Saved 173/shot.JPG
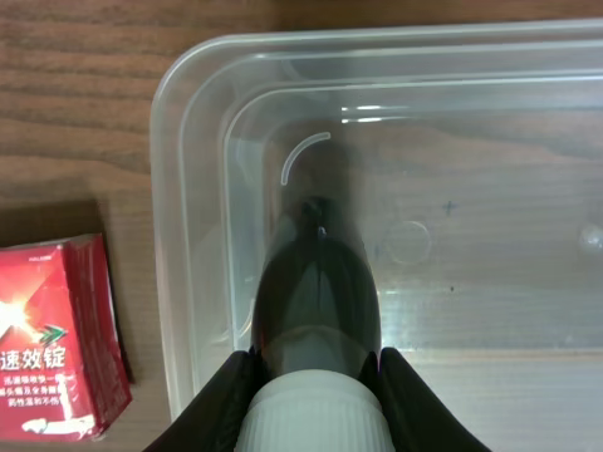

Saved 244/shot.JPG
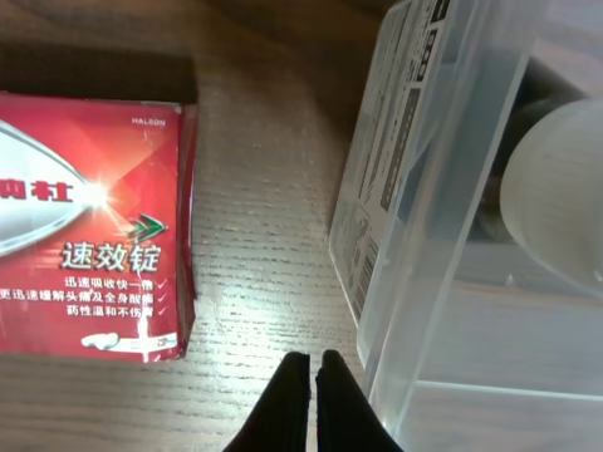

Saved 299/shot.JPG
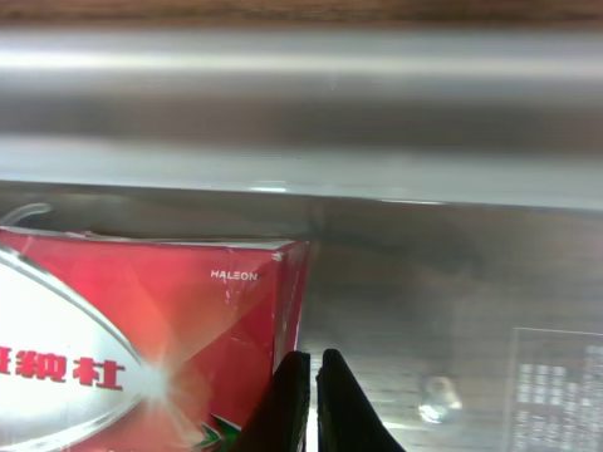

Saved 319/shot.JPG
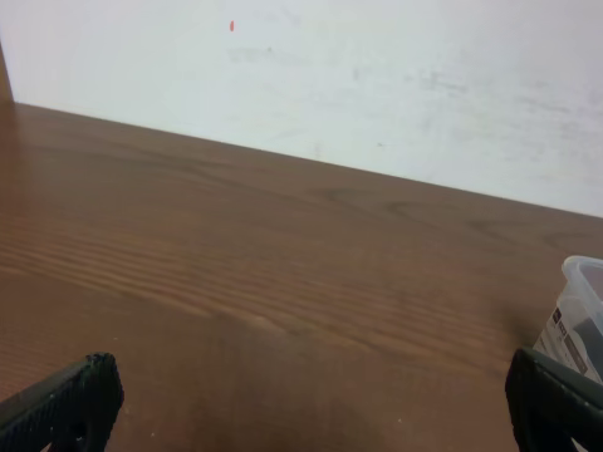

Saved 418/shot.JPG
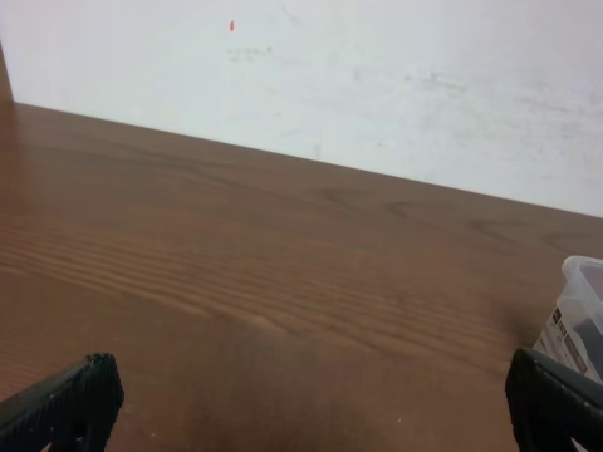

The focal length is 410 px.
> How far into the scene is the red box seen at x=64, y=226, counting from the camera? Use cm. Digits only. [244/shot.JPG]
12.2
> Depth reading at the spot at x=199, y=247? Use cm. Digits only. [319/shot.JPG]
40.7
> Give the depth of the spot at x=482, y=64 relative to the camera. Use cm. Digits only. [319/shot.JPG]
52.4
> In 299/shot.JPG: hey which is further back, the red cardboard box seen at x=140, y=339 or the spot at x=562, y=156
spot at x=562, y=156
